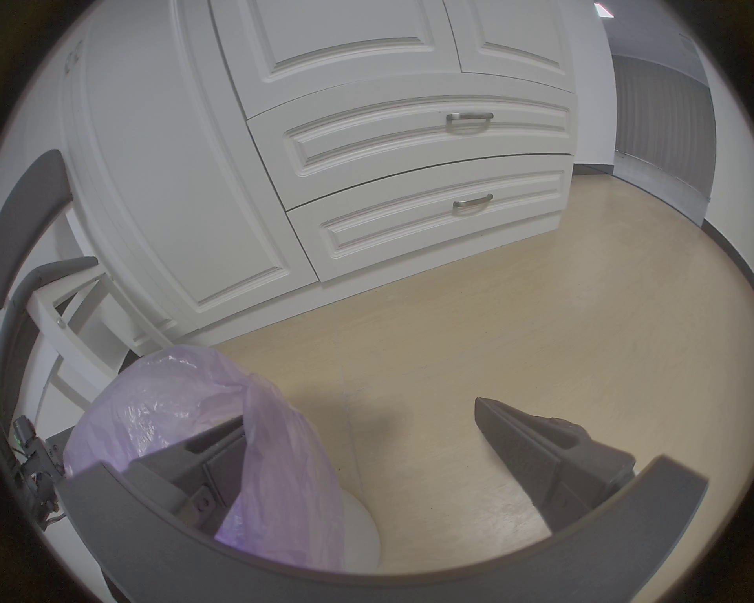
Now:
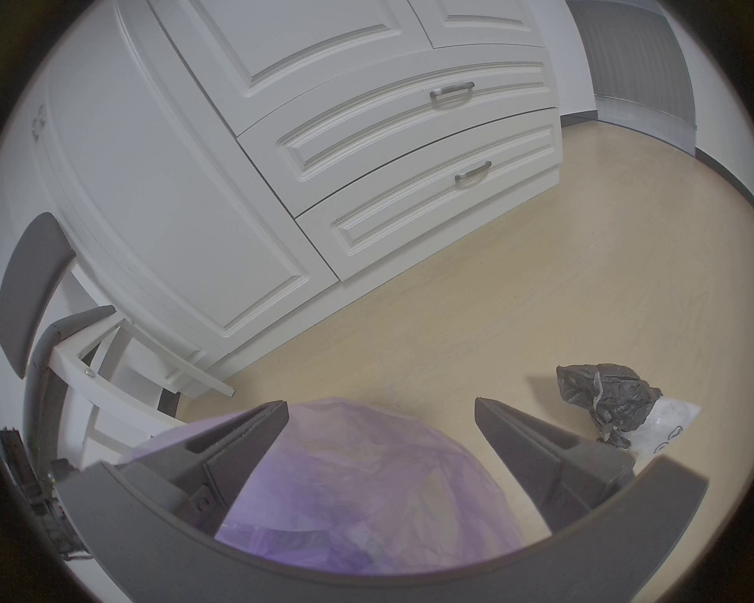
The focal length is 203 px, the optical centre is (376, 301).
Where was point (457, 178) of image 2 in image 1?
[456, 204]
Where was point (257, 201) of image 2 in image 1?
[253, 186]
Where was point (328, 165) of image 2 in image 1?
[329, 165]
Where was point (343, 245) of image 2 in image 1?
[328, 247]
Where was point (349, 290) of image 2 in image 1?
[328, 292]
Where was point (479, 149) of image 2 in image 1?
[484, 181]
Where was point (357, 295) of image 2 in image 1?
[335, 298]
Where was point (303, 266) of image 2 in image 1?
[285, 260]
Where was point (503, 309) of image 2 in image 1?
[471, 343]
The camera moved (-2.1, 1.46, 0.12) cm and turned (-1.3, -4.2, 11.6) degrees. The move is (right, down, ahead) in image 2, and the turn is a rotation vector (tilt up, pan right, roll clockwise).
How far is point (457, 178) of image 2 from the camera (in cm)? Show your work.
Match in image 1: (456, 204)
Lens distortion: too large to triangulate
Depth ≈ 39.0 cm
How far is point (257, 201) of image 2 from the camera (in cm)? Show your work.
Match in image 1: (253, 186)
Lens distortion: too large to triangulate
Depth ≈ 31.7 cm
